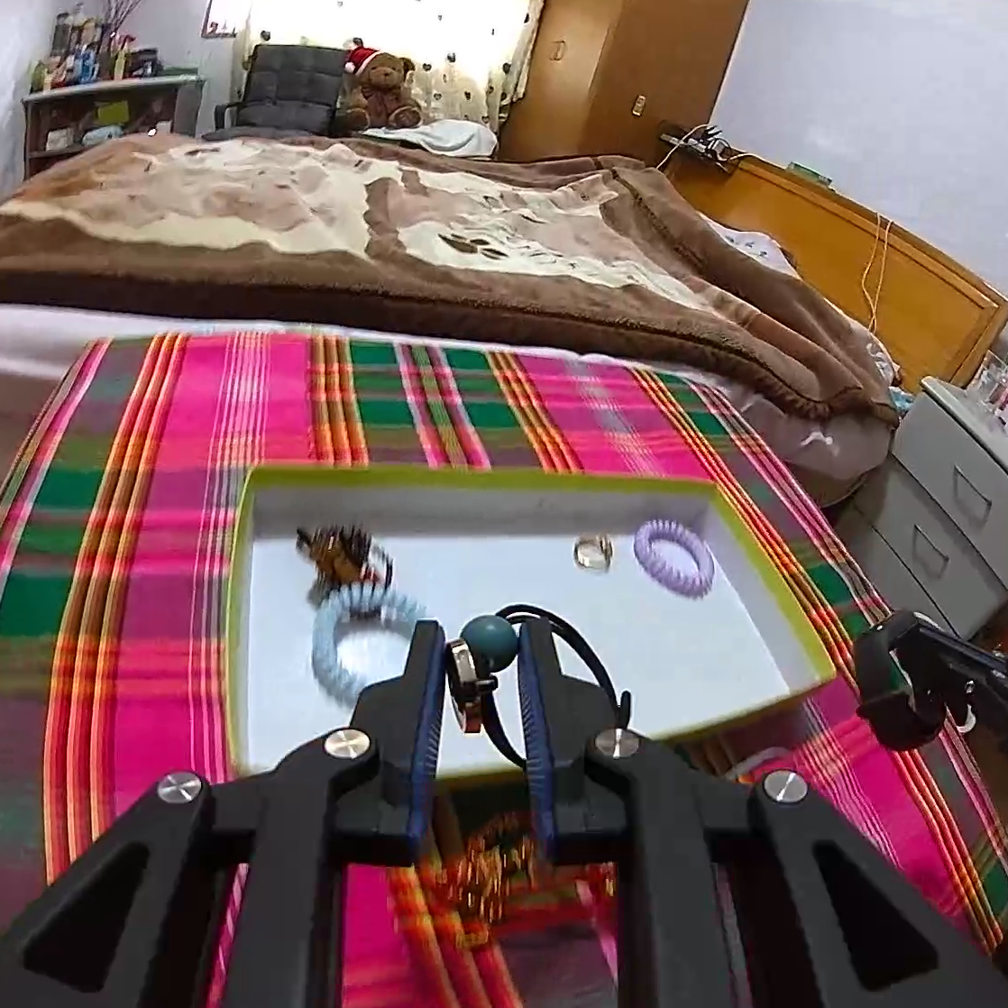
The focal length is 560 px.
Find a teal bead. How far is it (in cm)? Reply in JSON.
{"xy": [489, 636], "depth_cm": 12.2}
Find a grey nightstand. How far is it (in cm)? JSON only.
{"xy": [949, 526], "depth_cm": 73.9}
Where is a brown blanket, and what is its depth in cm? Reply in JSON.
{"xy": [479, 220], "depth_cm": 109.8}
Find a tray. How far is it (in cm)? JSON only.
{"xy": [474, 542], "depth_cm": 29.2}
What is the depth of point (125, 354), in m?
0.342
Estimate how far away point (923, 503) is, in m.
0.791
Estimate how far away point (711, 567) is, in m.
0.315
